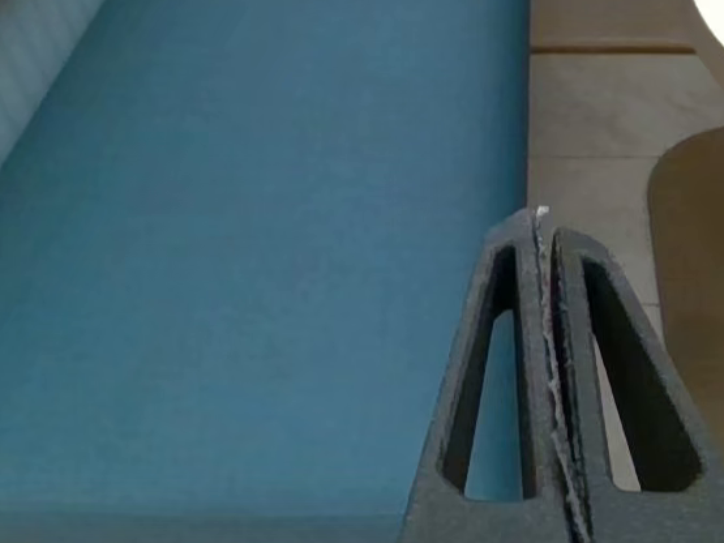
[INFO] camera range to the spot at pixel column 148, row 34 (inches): 37.1
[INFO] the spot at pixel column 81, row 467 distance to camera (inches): 22.6
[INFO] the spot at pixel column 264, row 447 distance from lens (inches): 22.5
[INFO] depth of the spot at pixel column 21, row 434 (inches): 23.5
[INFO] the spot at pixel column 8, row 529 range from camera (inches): 22.4
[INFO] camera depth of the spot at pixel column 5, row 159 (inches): 32.0
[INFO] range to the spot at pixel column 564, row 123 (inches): 59.0
